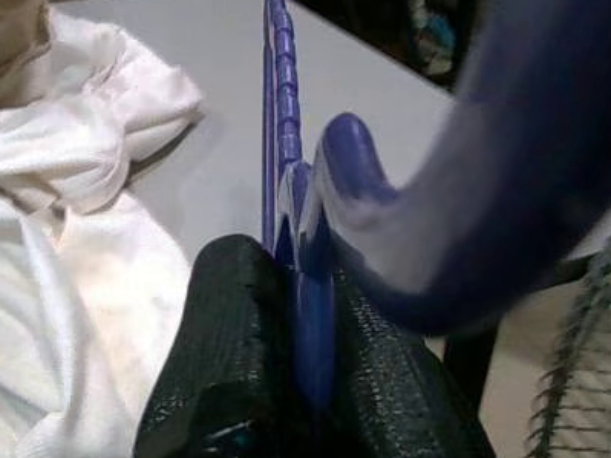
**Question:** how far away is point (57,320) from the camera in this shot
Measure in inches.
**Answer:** 8.8 in.

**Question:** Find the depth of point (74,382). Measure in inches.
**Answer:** 8.1 in.

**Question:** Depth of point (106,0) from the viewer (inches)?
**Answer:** 31.9 in.

